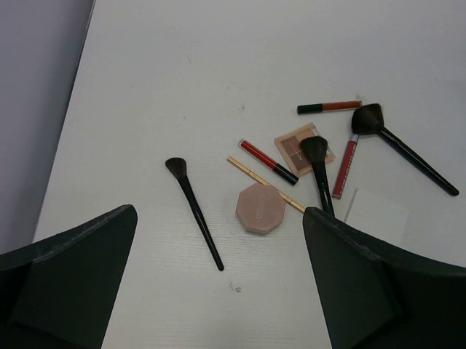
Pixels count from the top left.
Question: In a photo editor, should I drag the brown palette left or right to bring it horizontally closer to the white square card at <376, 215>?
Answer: right

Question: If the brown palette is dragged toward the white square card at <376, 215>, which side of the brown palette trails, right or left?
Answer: left

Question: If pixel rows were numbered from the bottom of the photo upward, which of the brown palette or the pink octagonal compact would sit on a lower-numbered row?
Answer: the pink octagonal compact

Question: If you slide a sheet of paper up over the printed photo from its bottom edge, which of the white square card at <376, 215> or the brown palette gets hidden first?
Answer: the white square card

